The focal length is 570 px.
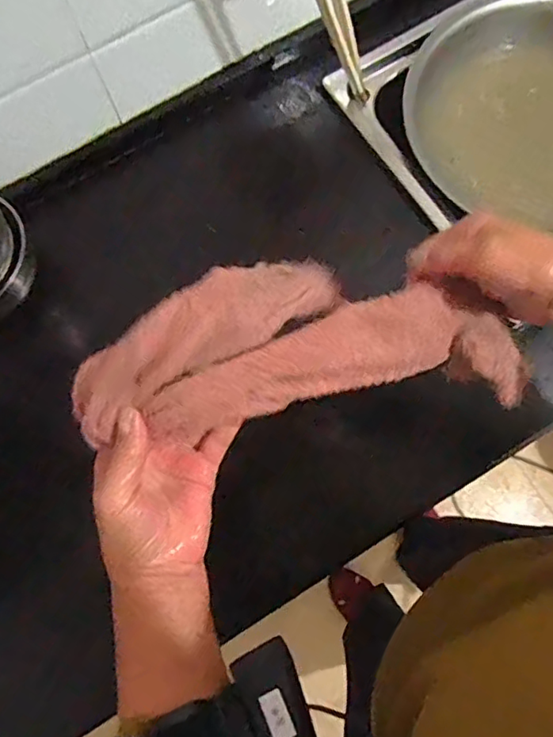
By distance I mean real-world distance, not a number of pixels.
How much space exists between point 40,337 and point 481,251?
0.637m

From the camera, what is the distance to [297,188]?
0.800m

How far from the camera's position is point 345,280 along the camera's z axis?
86.8 cm

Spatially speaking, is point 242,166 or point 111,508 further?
point 242,166

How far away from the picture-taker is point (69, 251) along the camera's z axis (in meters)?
0.783

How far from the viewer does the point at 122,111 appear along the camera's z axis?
66.6cm

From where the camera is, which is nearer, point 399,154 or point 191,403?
point 191,403

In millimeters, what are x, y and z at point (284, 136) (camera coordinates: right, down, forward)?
(11, -308, 751)

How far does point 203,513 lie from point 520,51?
73.0 centimetres

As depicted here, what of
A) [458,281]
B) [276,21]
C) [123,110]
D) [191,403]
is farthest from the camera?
[276,21]

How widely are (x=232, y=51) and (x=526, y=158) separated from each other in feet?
1.415

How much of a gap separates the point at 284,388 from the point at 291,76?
0.510 metres

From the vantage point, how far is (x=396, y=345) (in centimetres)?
38.5

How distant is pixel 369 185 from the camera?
785mm

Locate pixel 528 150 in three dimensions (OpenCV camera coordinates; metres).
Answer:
(0.354, -0.306, 0.794)

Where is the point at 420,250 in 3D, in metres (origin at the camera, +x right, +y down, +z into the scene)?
(0.100, -0.081, 0.392)

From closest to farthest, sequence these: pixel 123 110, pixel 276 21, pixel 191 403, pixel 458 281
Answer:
pixel 191 403
pixel 458 281
pixel 123 110
pixel 276 21

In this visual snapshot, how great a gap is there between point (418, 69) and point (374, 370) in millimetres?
516

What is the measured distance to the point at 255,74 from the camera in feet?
2.307

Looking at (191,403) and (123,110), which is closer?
(191,403)

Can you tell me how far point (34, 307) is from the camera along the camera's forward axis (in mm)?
785

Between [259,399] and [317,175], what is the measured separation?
522 millimetres

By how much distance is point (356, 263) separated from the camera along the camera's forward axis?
2.792 ft
